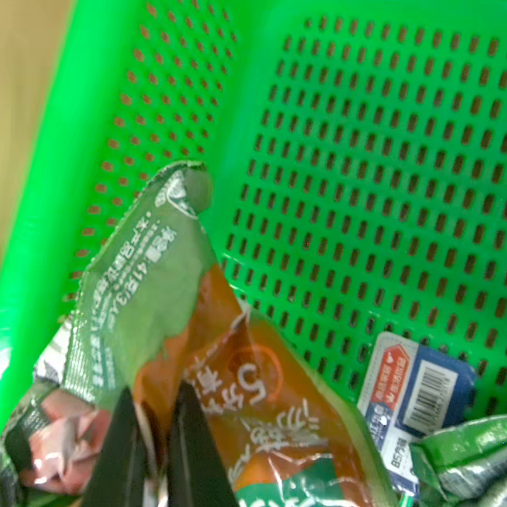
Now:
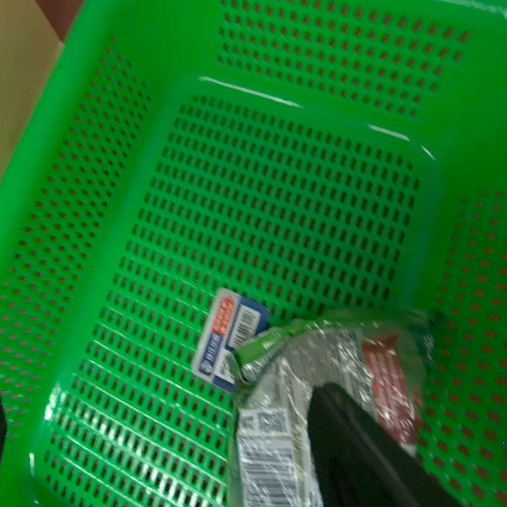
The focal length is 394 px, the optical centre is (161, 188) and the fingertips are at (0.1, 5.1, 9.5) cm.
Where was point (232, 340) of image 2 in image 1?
[409, 416]
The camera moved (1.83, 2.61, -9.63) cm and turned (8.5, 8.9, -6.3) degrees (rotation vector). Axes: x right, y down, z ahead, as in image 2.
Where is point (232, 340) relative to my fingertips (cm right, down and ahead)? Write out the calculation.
Same point in image 1: (409, 416)
Lens distortion: small
With the camera's turn undone = (409, 416) rotated by (-8.5, -8.9, 6.3) degrees = (322, 503)
Parallax in y = 503 - 340 = 163 px
Pixels from centre = 503 - 188 = 315 px
Depth = (focal length * move down - pixels from centre * move ahead) / parallax = (394 * 2.61 - 315 * (-9.63)) / 163 = (1028.34 - (-3033.45)) / 163 = 4061.79 / 163 = 24.9 cm
Right of the camera: about 4.5 cm
Down from the camera: about 9.0 cm
From the fingertips = (right, down, depth) - fingertips = (4.5, 9.0, 24.9) - (0.1, 5.1, 9.5) = (4.4, 3.9, 15.4) cm
Between the fingers? no
